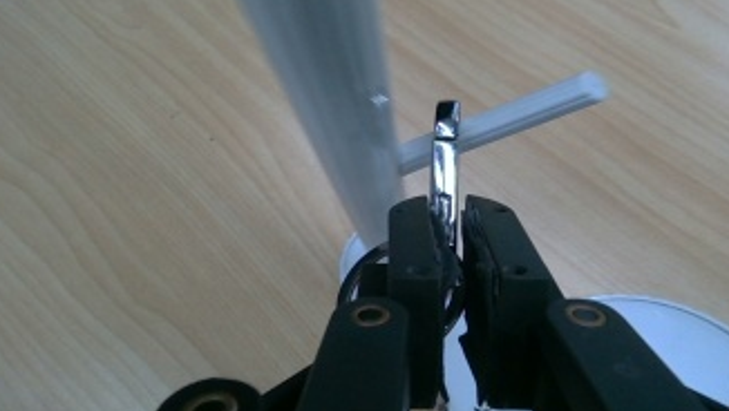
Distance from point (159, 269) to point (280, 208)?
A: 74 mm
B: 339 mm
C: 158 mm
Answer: A
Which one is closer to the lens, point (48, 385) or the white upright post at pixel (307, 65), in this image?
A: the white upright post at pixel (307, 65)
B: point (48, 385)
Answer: A
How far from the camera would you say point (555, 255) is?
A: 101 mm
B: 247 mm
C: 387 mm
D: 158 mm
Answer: B
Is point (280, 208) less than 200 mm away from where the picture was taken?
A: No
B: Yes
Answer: A
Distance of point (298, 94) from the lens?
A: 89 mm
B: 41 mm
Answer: A
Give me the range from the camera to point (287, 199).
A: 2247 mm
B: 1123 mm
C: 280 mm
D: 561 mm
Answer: C
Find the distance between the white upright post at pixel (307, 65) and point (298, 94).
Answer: 10 mm
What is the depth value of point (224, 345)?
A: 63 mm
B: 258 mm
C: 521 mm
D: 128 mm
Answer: B
